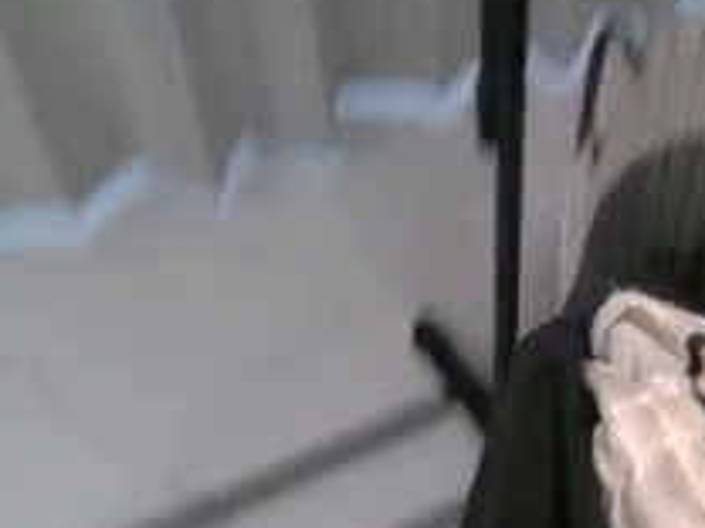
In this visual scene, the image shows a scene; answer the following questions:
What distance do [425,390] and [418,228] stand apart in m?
0.294

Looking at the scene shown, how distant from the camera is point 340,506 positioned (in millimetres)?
1226

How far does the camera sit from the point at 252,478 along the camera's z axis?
1.266m

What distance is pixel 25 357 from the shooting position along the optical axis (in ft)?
4.693

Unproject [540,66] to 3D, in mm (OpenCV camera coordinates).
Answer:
(303, -310, 1755)

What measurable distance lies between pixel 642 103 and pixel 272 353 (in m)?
0.579

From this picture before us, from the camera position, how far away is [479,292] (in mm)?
1446

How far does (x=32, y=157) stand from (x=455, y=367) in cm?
62.0

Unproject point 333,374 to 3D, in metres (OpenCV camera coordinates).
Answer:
(-0.018, 0.138, 1.369)

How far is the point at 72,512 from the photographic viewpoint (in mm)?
1258

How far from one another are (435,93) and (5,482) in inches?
32.94

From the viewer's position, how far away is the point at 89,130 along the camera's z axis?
1530mm

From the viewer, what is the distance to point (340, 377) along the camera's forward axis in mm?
1367

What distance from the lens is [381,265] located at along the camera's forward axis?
4.917 ft

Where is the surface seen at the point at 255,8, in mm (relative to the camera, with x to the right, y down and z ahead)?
(-116, -326, 1490)

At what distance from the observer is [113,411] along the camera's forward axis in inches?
53.45

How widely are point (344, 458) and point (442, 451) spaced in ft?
0.371
